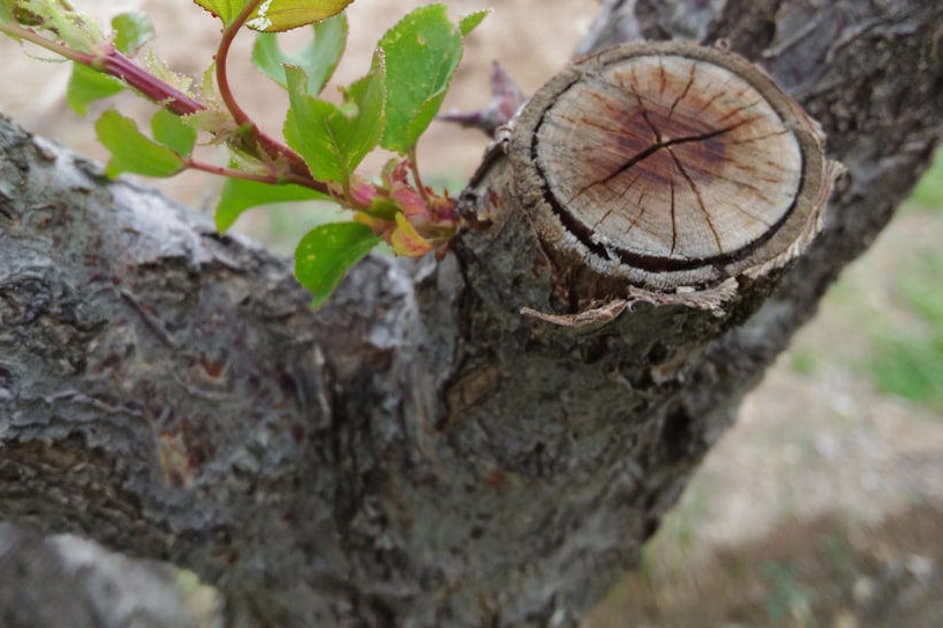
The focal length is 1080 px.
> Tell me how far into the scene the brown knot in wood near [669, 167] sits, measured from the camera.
About 19.0 cm.
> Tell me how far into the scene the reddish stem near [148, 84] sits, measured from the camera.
About 18.3 cm.
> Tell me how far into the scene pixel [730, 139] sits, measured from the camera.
About 19.4 cm.
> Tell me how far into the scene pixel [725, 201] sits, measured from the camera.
About 18.6 cm.
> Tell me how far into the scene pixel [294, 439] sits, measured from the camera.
About 25.2 cm.
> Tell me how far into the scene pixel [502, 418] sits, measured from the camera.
About 22.7 cm.
